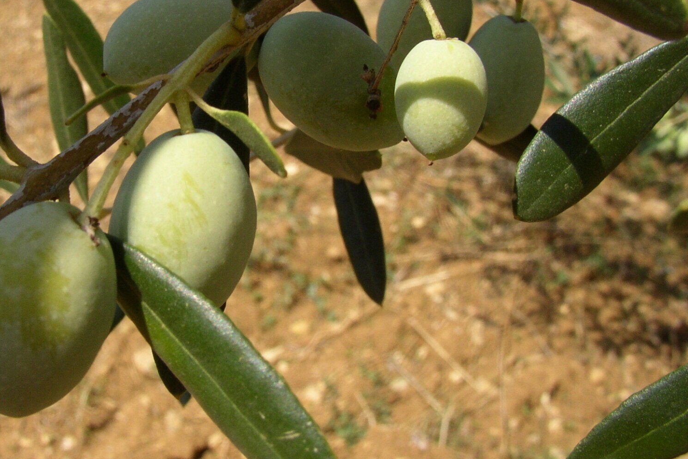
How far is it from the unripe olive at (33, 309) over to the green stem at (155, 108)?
They're about 2.6 centimetres apart.
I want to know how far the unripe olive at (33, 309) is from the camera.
Roughly 10.5 centimetres from the viewpoint.
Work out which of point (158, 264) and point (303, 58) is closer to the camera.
Should be point (158, 264).
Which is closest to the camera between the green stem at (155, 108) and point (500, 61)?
The green stem at (155, 108) is nearer the lens.
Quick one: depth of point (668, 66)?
14.0 centimetres, roughly.
